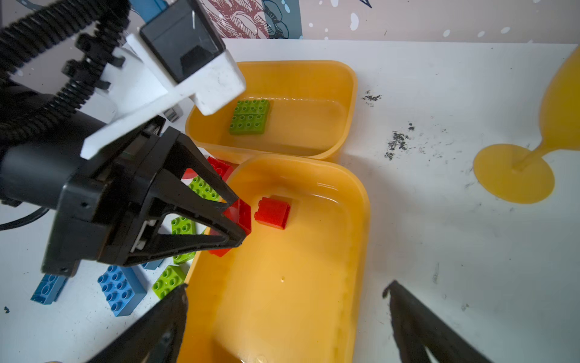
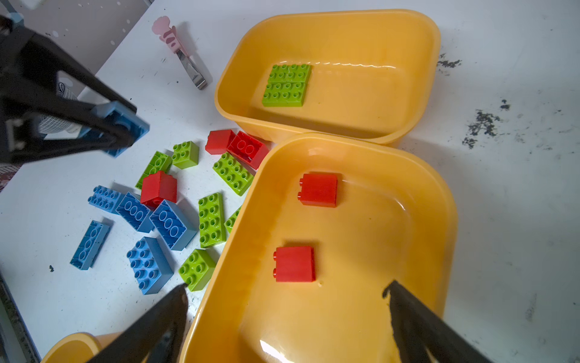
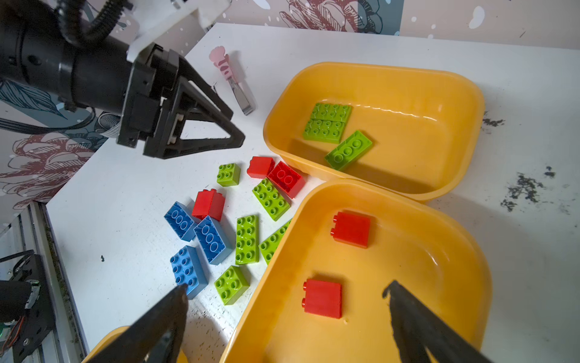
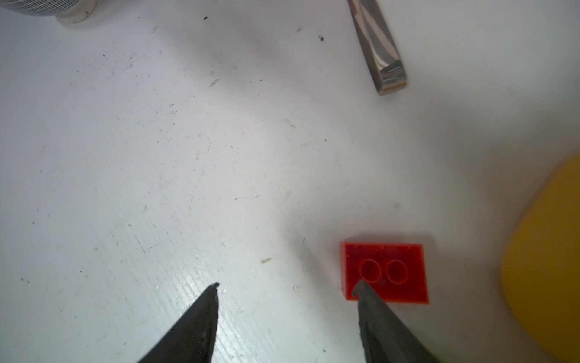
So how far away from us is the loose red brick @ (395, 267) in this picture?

approximately 5.1 in

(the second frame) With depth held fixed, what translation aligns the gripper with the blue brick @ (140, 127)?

5.5 in to the left; 1.6 in up

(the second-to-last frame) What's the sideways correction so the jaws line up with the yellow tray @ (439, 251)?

6.0 in to the right

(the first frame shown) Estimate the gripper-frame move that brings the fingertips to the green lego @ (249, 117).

2.6 in to the left; 0.6 in up; 12.1 in forward

